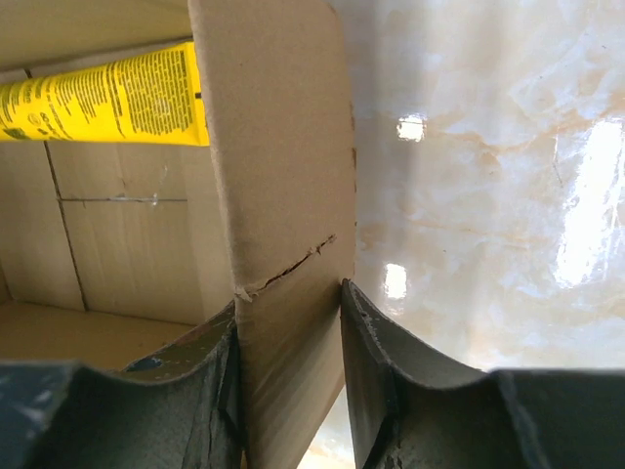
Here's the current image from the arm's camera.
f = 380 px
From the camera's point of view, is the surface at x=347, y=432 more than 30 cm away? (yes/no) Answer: No.
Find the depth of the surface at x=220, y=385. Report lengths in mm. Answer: 79 mm.
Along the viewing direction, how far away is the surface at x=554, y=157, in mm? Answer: 146 mm.
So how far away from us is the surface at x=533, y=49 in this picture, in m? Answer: 0.138 m.
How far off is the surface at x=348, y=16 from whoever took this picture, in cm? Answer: 15.7 cm.
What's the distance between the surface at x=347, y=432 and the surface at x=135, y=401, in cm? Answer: 20.8 cm.
